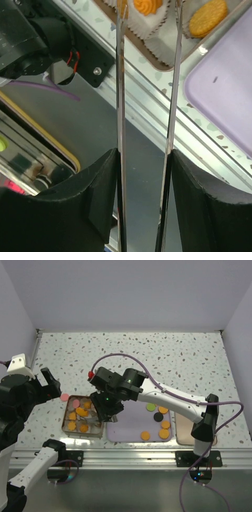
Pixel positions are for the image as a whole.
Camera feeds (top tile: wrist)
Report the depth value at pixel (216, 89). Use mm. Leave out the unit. 292
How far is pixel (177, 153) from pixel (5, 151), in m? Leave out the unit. 0.570
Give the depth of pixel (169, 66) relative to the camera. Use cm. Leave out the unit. 28.5
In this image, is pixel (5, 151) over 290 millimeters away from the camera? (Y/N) Y
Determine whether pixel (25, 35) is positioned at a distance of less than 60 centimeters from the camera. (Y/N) Y
